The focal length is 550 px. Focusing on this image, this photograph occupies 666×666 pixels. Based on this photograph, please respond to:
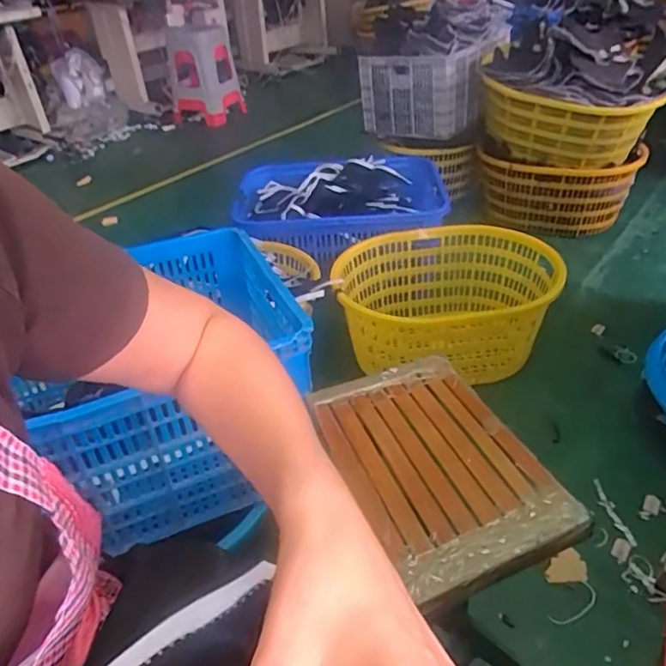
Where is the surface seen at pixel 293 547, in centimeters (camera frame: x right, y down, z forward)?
(-1.7, 9.1, 23.4)

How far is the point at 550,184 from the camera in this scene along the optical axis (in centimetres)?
205.0

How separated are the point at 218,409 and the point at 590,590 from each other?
3.370 feet

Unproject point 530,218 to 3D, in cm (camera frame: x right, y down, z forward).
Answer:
(79.3, -45.9, 219.5)

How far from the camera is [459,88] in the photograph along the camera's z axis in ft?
6.929

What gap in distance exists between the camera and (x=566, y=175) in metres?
2.021

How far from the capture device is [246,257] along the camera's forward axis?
1003 mm

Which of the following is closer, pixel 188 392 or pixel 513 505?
pixel 188 392

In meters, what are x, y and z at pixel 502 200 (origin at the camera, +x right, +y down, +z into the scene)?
(0.684, -0.535, 2.209)

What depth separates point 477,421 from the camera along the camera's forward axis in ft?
2.490

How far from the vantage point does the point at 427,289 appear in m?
1.713

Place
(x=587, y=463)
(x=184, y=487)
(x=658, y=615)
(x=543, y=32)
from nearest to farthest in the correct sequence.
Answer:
(x=184, y=487)
(x=658, y=615)
(x=587, y=463)
(x=543, y=32)

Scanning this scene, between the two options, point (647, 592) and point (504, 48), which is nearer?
point (647, 592)

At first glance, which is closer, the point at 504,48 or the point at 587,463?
the point at 587,463

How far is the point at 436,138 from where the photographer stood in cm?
219.2

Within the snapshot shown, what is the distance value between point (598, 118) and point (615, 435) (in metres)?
1.122

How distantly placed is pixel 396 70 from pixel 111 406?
189.7 centimetres

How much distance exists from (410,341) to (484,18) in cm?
148.8

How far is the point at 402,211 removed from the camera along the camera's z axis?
1812 millimetres

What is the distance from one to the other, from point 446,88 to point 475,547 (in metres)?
1.906

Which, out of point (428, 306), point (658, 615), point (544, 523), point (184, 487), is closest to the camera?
point (544, 523)

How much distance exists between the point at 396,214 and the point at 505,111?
25.16 inches

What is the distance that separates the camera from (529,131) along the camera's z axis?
2.003 metres
